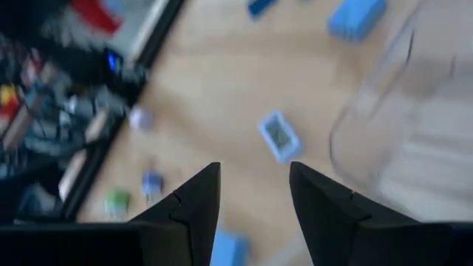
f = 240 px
> Is 400 mm more than the distance from the fingertips to the light blue block located at (x=276, y=130)?
yes
